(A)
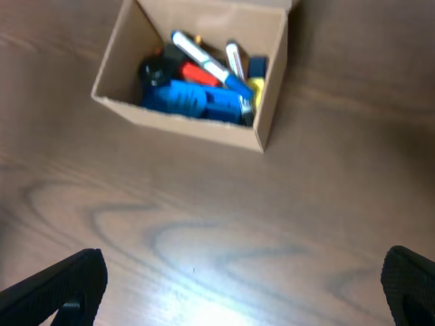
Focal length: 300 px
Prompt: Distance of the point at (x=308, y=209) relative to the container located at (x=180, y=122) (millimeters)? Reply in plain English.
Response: Approximately 185 millimetres.

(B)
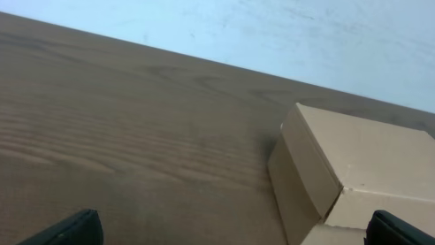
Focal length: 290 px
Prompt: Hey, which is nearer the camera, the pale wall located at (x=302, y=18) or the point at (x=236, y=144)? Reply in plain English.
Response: The point at (x=236, y=144) is closer to the camera.

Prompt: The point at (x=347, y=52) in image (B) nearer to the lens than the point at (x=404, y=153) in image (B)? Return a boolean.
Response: false

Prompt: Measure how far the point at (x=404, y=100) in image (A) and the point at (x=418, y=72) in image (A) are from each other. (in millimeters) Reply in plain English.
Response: 43 millimetres or so.

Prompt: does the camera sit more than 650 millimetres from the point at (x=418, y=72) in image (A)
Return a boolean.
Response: false

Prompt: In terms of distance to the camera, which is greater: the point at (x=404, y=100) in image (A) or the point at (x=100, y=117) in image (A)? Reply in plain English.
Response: My answer is the point at (x=100, y=117) in image (A).

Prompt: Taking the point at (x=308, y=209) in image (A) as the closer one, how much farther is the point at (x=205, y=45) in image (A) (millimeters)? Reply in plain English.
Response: 65 millimetres behind.

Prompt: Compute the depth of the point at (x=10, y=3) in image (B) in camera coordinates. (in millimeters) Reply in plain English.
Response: That's 541 millimetres.

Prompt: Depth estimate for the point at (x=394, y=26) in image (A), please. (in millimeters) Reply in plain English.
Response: Looks like 374 millimetres.

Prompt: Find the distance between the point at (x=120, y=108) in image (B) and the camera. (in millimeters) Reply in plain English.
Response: Estimated at 403 millimetres.

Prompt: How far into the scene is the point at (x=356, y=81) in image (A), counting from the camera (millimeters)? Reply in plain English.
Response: Somewhere near 372 millimetres.

